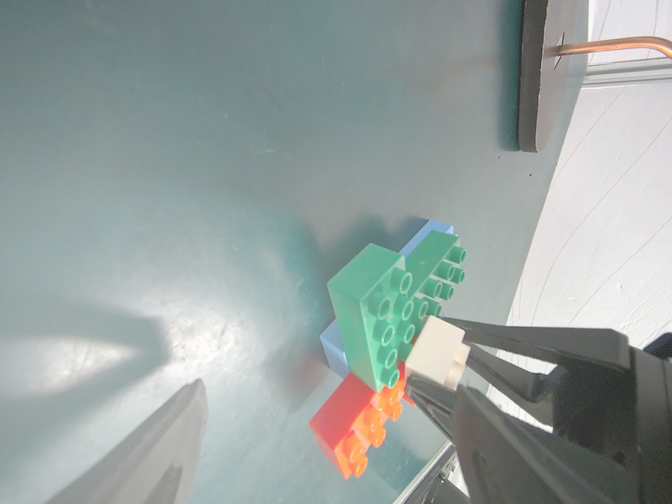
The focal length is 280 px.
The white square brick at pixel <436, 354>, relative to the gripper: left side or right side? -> Right.
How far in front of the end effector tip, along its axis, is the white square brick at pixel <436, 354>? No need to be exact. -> 0.04 m.
